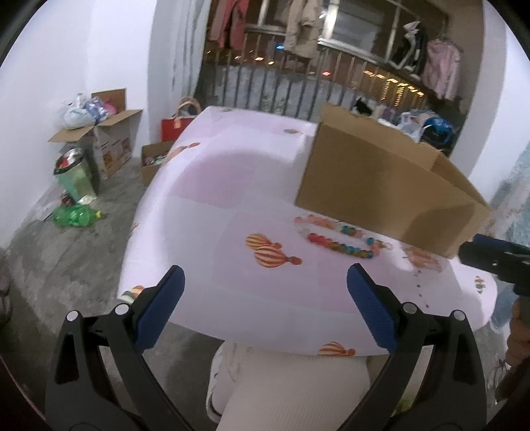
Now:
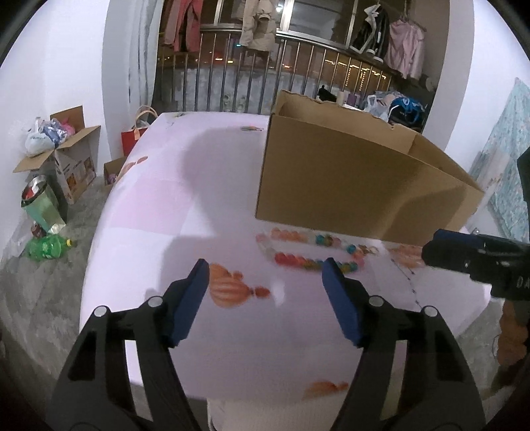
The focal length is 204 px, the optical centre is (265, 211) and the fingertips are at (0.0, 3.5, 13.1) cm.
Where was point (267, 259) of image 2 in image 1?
[302, 236]
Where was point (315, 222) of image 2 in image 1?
[343, 216]
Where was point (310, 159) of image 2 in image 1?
[346, 162]
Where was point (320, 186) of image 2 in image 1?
[351, 185]
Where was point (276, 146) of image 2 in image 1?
[320, 150]
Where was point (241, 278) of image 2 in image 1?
[280, 247]
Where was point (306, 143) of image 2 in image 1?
[345, 149]
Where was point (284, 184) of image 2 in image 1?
[323, 179]
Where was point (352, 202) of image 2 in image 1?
[375, 202]
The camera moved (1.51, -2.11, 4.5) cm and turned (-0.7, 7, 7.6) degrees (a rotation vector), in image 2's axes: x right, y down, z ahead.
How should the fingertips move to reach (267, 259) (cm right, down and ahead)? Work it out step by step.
Match in image 1: (302, 236)
Lens distortion: small
Without the rotation = (302, 236) rotated by (0.7, -7, -7.6) degrees = (279, 230)
Parallax in y = 230 - 259 = -29 px
Pixels from centre = 230 - 211 = 19 px
Depth = (focal length * move down - pixels from centre * move ahead) / parallax = (204 * (-2.11) - 19 * 4.5) / (-29) = (-430.44 - 85.5) / (-29) = -515.94 / (-29) = 17.8 cm
Right of the camera = (x - centre x) * depth / focal length = (267 - 265) * 17.8 / 204 = 0.2 cm
Down from the camera = (y - centre y) * depth / focal length = (259 - 211) * 17.8 / 204 = 4.2 cm
From the fingertips = (right, down, depth) - fingertips = (0.2, 4.2, 17.8) - (0.0, 3.5, 13.1) = (0.2, 0.7, 4.7) cm
If I closed now, would that point be between the fingertips? no
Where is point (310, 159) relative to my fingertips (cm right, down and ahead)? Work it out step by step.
Match in image 1: (346, 162)
Lens distortion: small
Without the rotation = (346, 162) rotated by (0.7, -7, -7.6) degrees = (312, 153)
Parallax in y = 153 - 159 = -6 px, too small to triangulate
Estimated depth ≈ 16.6 cm
Right of the camera ≈ 3.7 cm
Down from the camera ≈ -4.4 cm
From the fingertips = (right, down, depth) - fingertips = (3.7, -4.4, 16.6) - (0.0, 3.5, 13.1) = (3.7, -7.9, 3.5) cm
If I closed now, would that point be between the fingertips? no
